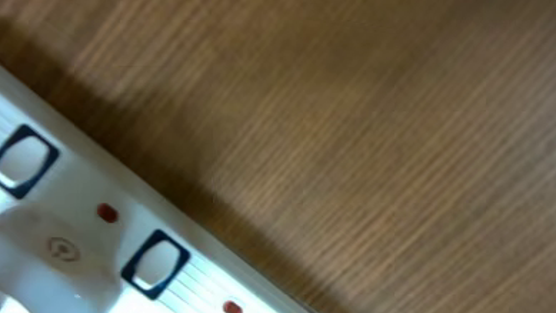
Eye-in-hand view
Query: How far is the surface at x=469, y=240 from where the picture was taken?
Result: 0.175 meters
Query: what depth is the surface at x=443, y=115 at
Result: 0.165 meters
Query: Tell me the distance between the camera and the surface at x=223, y=290.
Result: 0.164 meters
Query: Depth of the surface at x=136, y=273 from the viewer?
Result: 0.159 meters
Query: Distance of the surface at x=183, y=32 from camera < 0.3 meters?
Result: Yep
Query: For the log: distance between the surface at x=136, y=273 and the surface at x=443, y=115?
Result: 0.122 meters
Query: Give me the direct distance from the surface at x=183, y=32 to the surface at x=523, y=309.
Result: 0.170 meters
Query: Camera-to-surface at x=256, y=152 range?
Result: 0.172 meters
